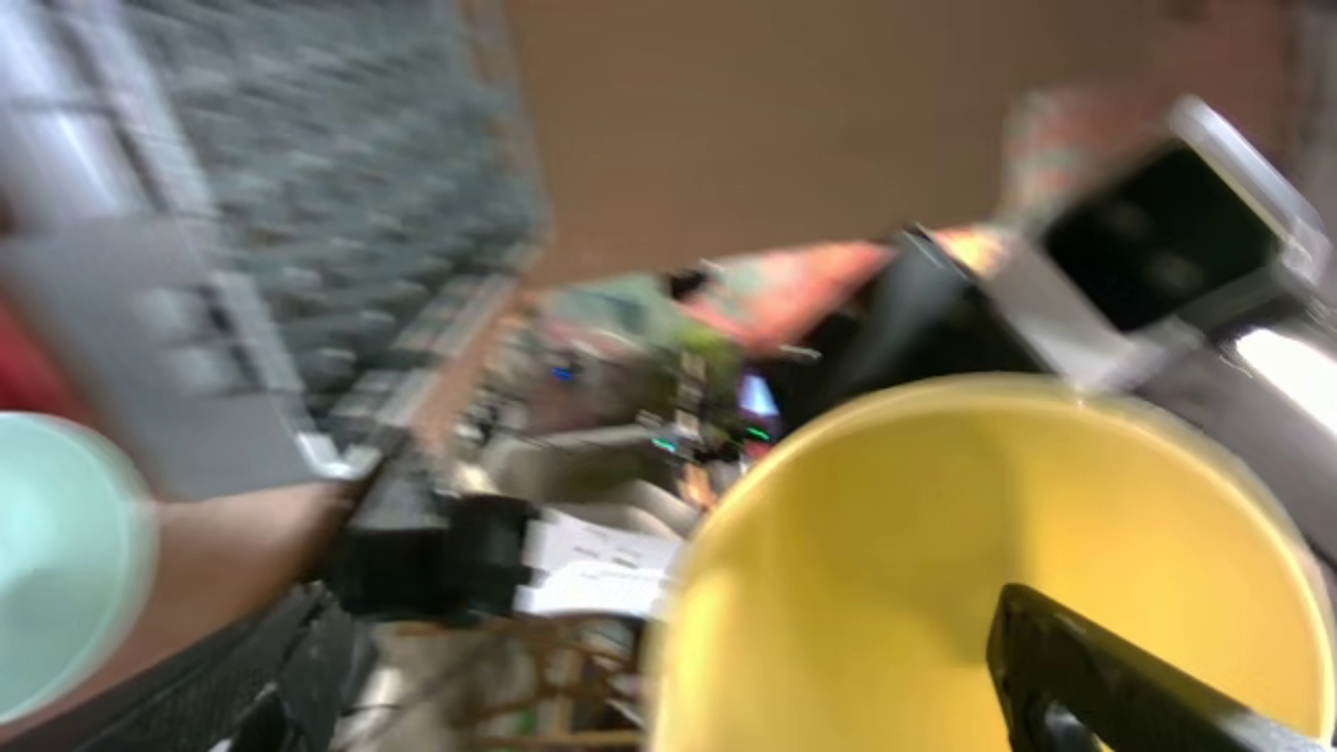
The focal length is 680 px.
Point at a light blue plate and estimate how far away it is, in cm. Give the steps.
Location: (76, 523)
Edges: (78, 427), (78, 682)
Apparent span = 682 - 427 = 255 px
Physical span ≈ 10.7 cm
Depth = focal length × physical span / apparent span = 680 × 10.7 / 255 = 28.5 cm
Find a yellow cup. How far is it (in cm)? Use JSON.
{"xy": [922, 533], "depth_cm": 11.3}
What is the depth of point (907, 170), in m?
0.847
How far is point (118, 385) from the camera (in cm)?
35.2
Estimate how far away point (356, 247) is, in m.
0.478
